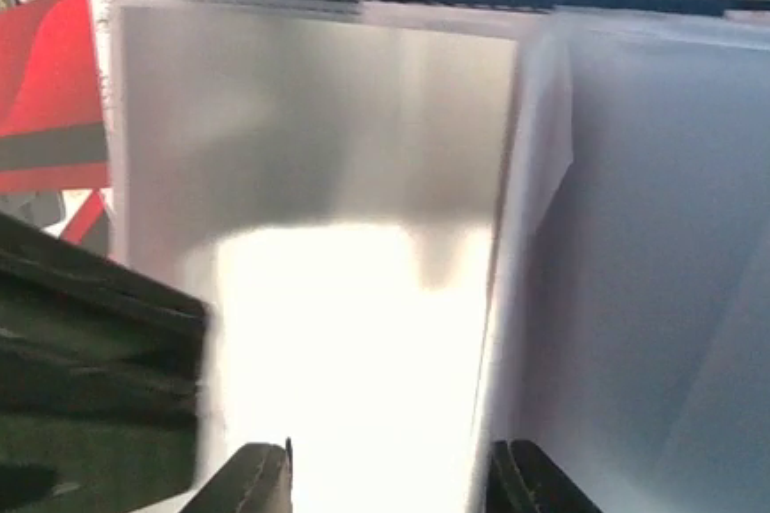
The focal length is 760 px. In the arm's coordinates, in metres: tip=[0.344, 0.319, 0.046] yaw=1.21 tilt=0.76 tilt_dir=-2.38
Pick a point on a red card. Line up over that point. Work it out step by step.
Red card: at (27, 55)
Where the gripper would land: (532, 405)
Error right in the picture ~ -0.170 m
Error up in the picture ~ 0.062 m
Picture right, in the arm's axes = (cos(yaw), sin(yaw)) = (cos(1.21), sin(1.21)) = (0.353, 0.936)
Picture up, in the arm's axes = (-sin(yaw), cos(yaw)) = (-0.936, 0.353)
Move = error right * picture right + error up * picture up = -0.170 * (0.353, 0.936) + 0.062 * (-0.936, 0.353) = (-0.118, -0.137) m
Target = tip + move = (0.344, 0.319) + (-0.118, -0.137) = (0.226, 0.182) m
Length of the move = sqrt((-0.118)**2 + (-0.137)**2) = 0.181 m
Already lined up (within 0.02 m)? 0.181 >= 0.02, so no
